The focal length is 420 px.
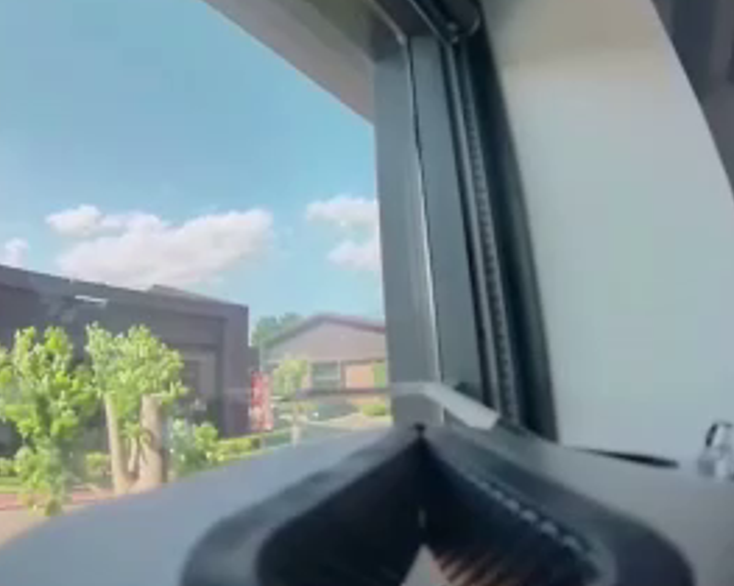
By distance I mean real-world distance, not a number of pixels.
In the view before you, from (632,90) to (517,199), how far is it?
20.1 centimetres

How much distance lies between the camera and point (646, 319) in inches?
15.77

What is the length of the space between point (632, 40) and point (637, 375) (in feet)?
1.367

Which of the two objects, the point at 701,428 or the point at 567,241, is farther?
the point at 567,241

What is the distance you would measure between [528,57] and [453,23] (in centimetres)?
11.9

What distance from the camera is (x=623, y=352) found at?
1.356 ft

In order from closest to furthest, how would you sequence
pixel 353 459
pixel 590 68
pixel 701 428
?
pixel 353 459
pixel 701 428
pixel 590 68

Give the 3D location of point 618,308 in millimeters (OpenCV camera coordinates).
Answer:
(275, 23, 421)

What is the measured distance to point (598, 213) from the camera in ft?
1.449

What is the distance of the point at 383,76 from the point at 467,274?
32.9cm

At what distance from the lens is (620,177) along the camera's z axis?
0.425 meters

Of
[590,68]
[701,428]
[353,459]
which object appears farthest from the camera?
[590,68]

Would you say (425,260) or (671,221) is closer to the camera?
(671,221)

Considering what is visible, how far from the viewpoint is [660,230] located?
39.6cm

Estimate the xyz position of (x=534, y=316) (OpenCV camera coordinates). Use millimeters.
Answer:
(196, 31, 475)

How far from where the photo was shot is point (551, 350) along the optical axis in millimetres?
466

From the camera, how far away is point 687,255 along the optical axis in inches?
14.83

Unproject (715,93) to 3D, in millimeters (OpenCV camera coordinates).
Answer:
(1156, -630, 1023)

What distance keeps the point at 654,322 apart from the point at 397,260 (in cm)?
30.8

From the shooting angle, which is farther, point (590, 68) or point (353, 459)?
point (590, 68)

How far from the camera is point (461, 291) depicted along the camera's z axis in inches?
18.98

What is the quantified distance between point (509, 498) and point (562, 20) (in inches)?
24.81

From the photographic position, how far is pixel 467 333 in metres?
0.473
